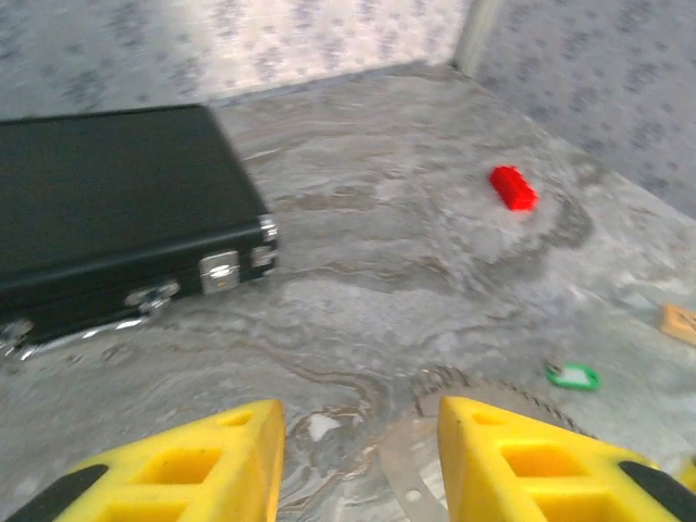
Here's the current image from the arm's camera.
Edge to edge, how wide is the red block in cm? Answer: Approximately 3.6 cm
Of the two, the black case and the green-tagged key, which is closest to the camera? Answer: The black case
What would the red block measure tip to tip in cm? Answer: Approximately 6.9 cm
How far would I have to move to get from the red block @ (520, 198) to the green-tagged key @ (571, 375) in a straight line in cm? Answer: Approximately 22.3 cm
